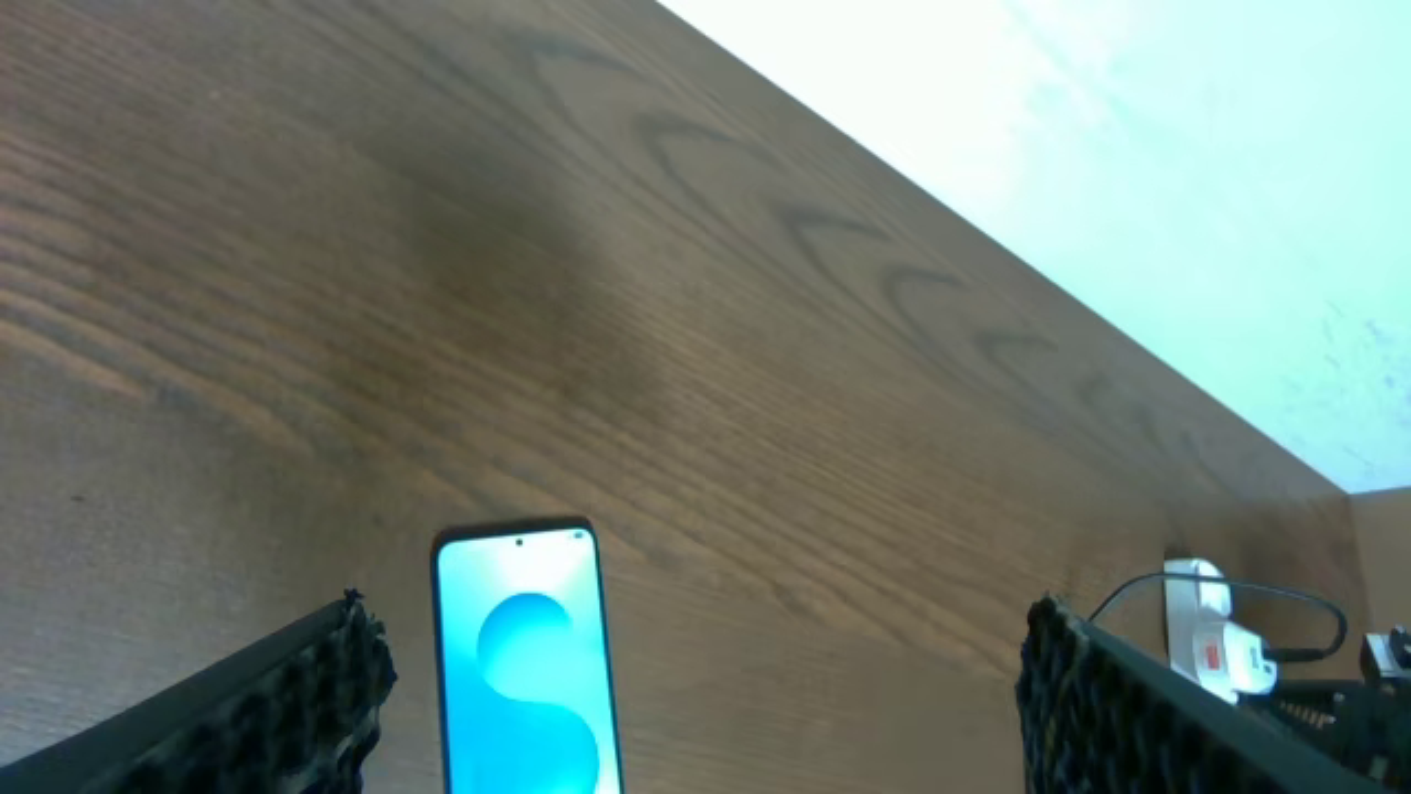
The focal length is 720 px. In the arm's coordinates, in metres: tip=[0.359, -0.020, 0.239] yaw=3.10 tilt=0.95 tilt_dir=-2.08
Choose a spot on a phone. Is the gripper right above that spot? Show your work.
Phone: at (516, 572)
Going straight down, the gripper lands at: (383, 653)
Error right in the image ≈ 0.049 m
Error up in the image ≈ 0.035 m
Image right, in the arm's axes = (cos(yaw), sin(yaw)) = (cos(3.10), sin(3.10)) = (-0.999, 0.042)
Image up, in the arm's axes = (-sin(yaw), cos(yaw)) = (-0.042, -0.999)
Move = error right × image right + error up × image up = 0.049 × (-0.999, 0.042) + 0.035 × (-0.042, -0.999) = (-0.050, -0.033) m
Goal = tip + move = (0.359, -0.020) + (-0.050, -0.033) = (0.309, -0.053) m
Distance to move = √((-0.050)² + (-0.033)²) = 0.060 m
Lined up (within 0.02 m)? 0.060 ≥ 0.02, so no
